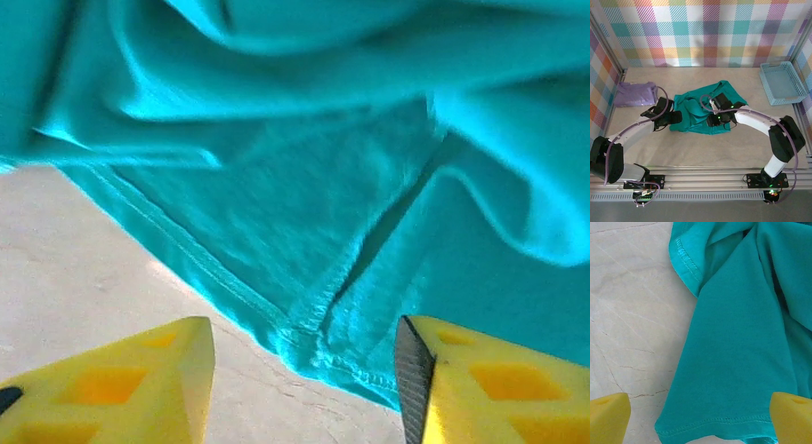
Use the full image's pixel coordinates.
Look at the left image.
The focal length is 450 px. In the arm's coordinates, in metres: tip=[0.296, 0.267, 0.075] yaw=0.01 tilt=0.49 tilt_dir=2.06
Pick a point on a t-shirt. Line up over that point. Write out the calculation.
T-shirt: at (327, 227)
Going straight down, the gripper lands at: (349, 266)
Gap right in the picture: about -0.008 m
Gap up in the picture: about 0.014 m
Picture right, in the arm's axes = (cos(yaw), sin(yaw)) = (cos(0.01), sin(0.01)) = (1.000, 0.010)
Picture up, in the arm's axes = (-sin(yaw), cos(yaw)) = (-0.010, 1.000)
Move = gap right * picture right + gap up * picture up = -0.008 * (1.000, 0.010) + 0.014 * (-0.010, 1.000) = (-0.008, 0.014) m
Goal = tip + move = (0.296, 0.267) + (-0.008, 0.014) = (0.288, 0.281) m
Length of the move = sqrt((-0.008)^2 + 0.014^2) = 0.016 m
Lined up already (within 0.02 m)? 0.016 < 0.02, so yes
